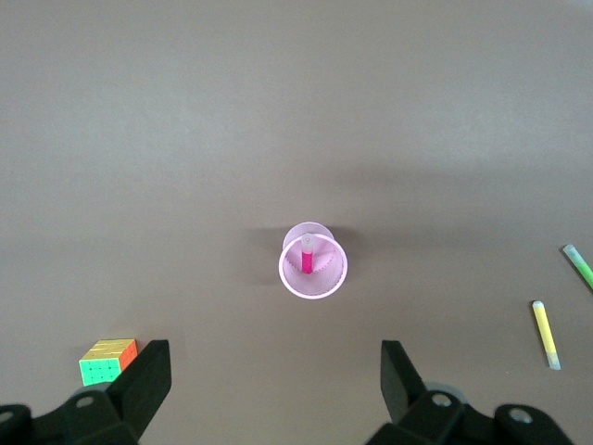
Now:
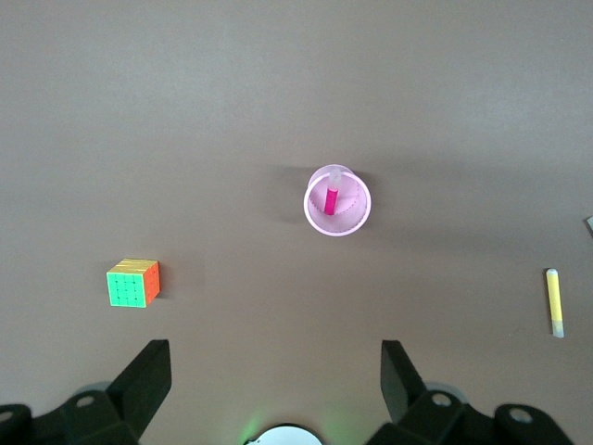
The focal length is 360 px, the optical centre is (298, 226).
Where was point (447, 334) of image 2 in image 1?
[443, 380]
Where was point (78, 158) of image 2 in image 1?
[42, 242]
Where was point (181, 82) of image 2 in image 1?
[143, 157]
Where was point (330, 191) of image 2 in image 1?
[304, 254]
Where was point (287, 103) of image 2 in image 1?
[253, 167]
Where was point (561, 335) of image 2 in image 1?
[557, 367]
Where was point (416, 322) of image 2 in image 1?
hidden
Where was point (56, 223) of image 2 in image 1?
[21, 312]
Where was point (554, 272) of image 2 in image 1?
[540, 304]
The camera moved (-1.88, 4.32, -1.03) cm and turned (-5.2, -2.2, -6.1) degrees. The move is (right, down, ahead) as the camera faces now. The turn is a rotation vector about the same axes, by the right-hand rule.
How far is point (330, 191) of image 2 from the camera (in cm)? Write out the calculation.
Same point in image 1: (304, 254)
Lens distortion: small
Without the rotation = (304, 254) rotated by (5.2, 2.2, 6.1) degrees = (317, 223)
Shift in y = 223 - 191 = 32 px
Pixels from centre = 223 - 226 = -3 px
Depth = (focal length × move down - pixels from centre × move ahead) / shift = (360 × 4.32 - (-3) × (-1.03)) / 32 = (1555.2 - 3.09) / 32 = 1552.11 / 32 = 48.5 cm
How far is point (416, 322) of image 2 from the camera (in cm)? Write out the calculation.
Same point in image 1: hidden, so can't triangulate
Depth ≈ 64.1 cm
